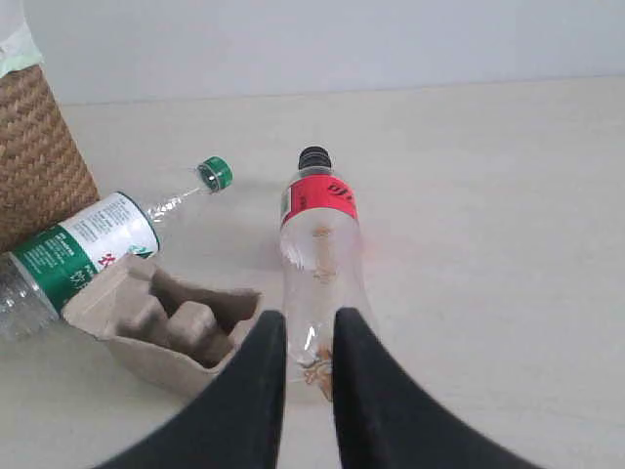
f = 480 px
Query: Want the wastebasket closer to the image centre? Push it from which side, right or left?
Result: Left
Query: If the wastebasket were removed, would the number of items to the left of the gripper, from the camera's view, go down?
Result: Yes
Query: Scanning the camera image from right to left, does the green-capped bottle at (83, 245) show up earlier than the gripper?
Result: No
